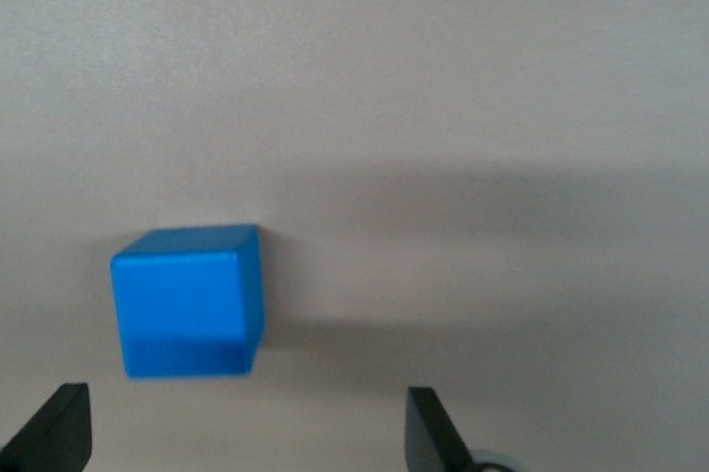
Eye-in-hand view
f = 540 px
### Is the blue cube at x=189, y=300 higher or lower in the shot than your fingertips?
Higher.

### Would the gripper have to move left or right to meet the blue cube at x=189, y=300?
Left.

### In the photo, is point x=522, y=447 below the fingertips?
Yes.

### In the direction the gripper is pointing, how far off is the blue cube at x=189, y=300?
0.042 meters.

